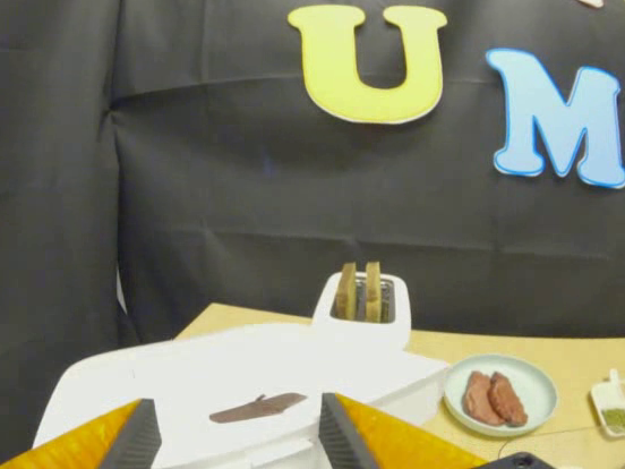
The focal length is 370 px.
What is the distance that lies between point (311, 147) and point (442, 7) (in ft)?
1.605

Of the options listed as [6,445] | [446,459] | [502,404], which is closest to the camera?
[446,459]

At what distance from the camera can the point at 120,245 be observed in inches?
36.73

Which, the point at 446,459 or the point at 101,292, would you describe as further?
the point at 101,292

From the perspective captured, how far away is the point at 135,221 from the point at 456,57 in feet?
3.039

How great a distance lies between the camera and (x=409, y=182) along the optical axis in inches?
28.46

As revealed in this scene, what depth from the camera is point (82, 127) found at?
2.528ft

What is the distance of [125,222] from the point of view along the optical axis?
912 millimetres

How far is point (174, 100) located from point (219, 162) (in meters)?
0.226

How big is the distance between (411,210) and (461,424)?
0.470m

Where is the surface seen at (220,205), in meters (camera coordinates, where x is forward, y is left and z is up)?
(0.827, 0.215, 0.078)

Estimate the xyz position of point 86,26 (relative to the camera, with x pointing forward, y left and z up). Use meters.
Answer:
(0.697, 0.572, 0.675)

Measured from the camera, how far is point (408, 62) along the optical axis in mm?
652

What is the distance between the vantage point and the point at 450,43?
630 millimetres

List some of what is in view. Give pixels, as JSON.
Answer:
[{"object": "rice cooker", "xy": [238, 468]}]

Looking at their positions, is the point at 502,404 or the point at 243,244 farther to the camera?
the point at 243,244

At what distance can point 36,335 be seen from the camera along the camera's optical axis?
0.678 meters

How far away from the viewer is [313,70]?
70.1 cm
